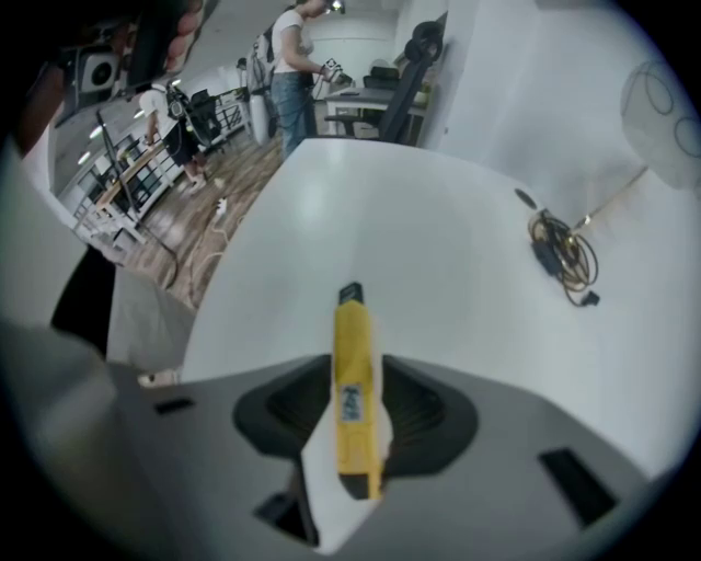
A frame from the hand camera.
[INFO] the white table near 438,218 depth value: 19.5 cm.
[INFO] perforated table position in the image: Not in the image.
